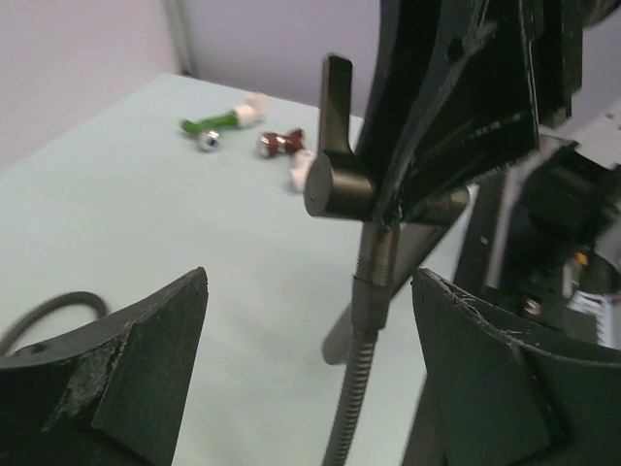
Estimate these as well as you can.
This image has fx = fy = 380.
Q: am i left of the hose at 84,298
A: no
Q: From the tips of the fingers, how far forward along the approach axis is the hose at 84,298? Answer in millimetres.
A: approx. 137 millimetres
